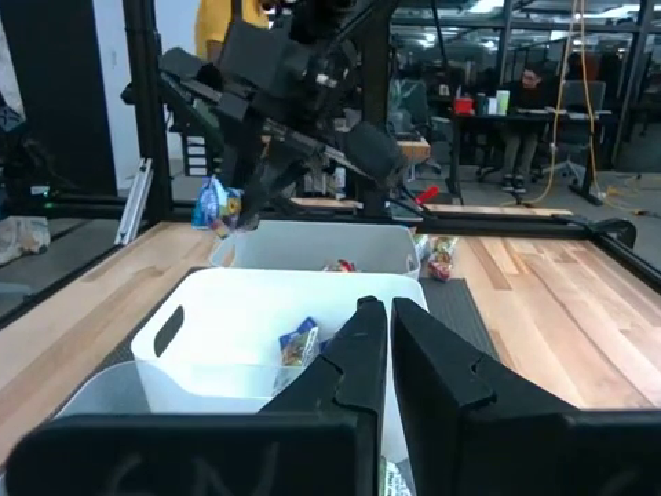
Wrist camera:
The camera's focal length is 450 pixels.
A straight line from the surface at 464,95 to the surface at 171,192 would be 3731 mm long.
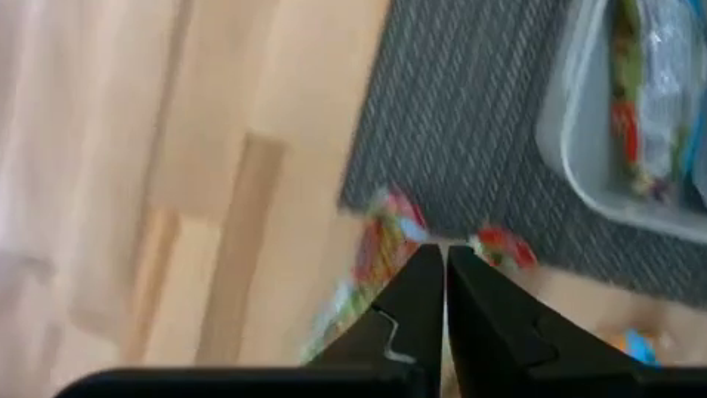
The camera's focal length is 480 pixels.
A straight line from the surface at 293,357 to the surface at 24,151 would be 186 mm long.
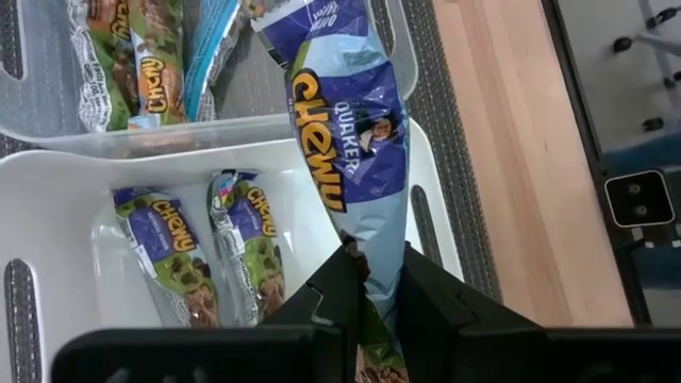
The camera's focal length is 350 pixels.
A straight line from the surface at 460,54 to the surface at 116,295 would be 310 mm long.
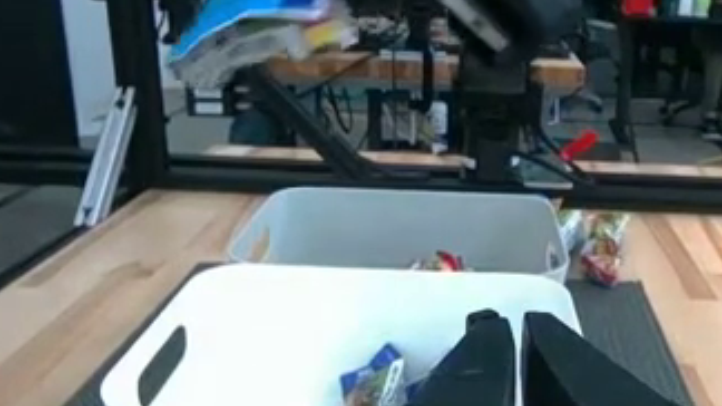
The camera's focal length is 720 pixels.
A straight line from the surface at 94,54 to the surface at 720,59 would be 3242 mm long.
